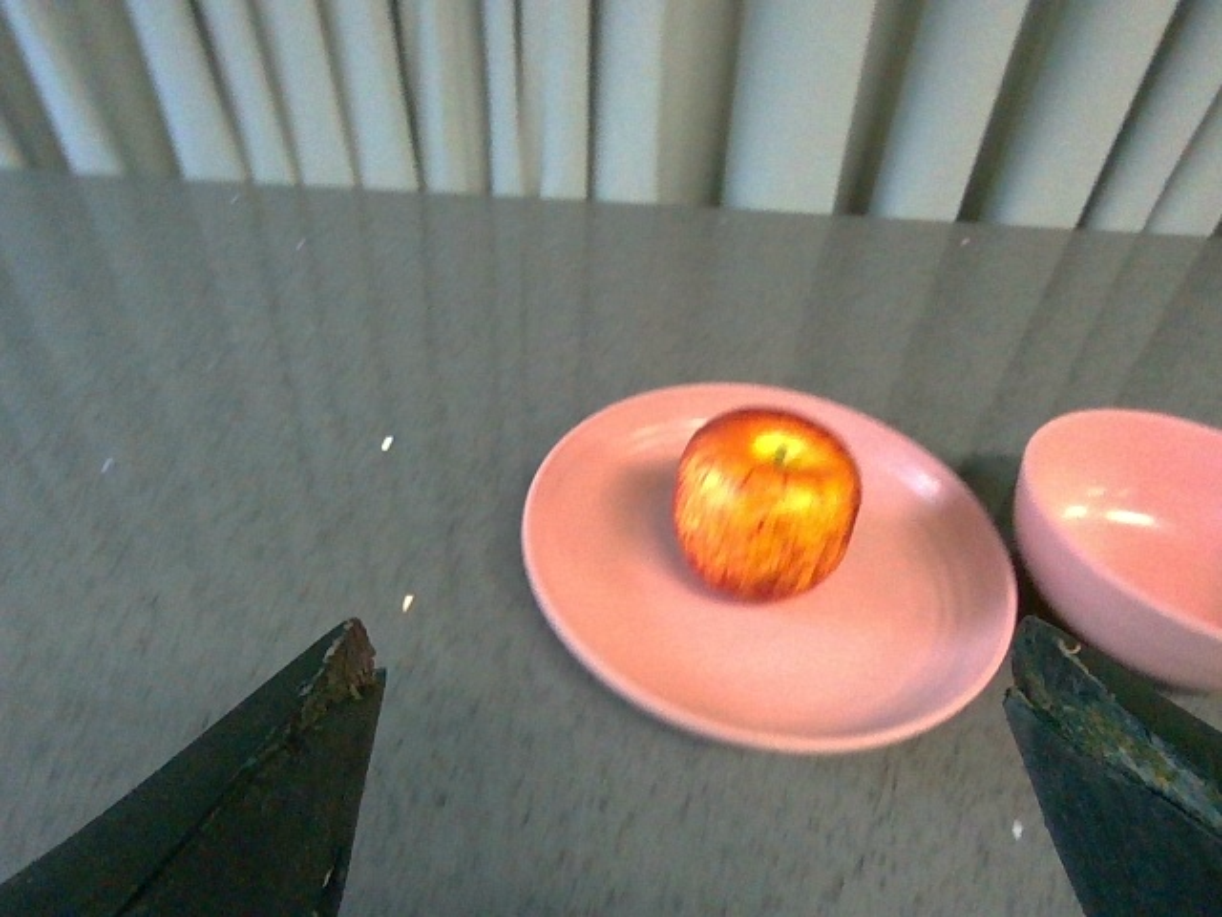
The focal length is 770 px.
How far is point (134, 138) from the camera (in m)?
0.622
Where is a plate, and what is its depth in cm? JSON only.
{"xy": [611, 574], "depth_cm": 31.3}
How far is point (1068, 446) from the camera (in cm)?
32.7
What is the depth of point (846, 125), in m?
0.599
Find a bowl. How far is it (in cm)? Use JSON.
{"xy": [1127, 533], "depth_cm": 34.4}
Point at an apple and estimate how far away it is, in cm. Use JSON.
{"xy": [766, 503], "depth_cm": 26.3}
